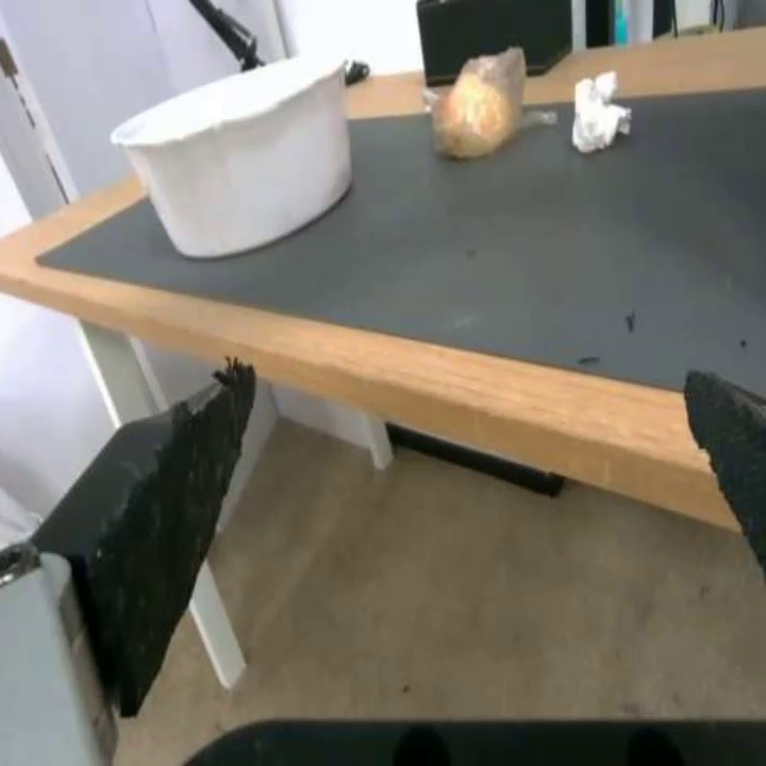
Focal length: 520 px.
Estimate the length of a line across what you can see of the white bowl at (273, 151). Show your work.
Physical size ≈ 19.0 cm
Endpoints: (149, 194), (347, 126)
Apparent size = √((347 − 149)² + (194 − 126)²) = 209 px
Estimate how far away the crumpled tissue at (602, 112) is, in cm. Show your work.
Physical size ≈ 5.5 cm
Endpoints: (573, 112), (631, 112)
Apparent size = 631 − 573 = 58 px
Distance = focal length × physical size / apparent size = 520 × 5.5 / 58 = 49.3 cm
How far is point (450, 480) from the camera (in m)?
1.383
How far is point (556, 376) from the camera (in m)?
0.272
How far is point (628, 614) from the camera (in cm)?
105.6
